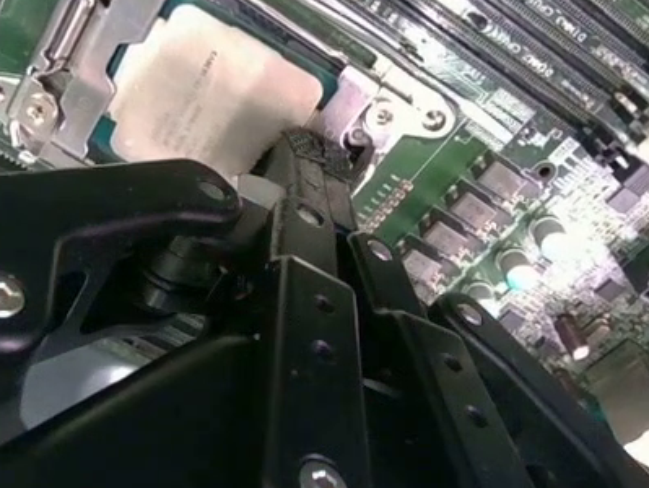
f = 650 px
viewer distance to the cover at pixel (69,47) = 14 centimeters
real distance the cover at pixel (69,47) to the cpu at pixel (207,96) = 3 centimeters
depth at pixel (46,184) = 8 centimeters
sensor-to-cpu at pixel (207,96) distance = 15 centimeters
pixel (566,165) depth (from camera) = 17 centimeters
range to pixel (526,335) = 20 centimeters
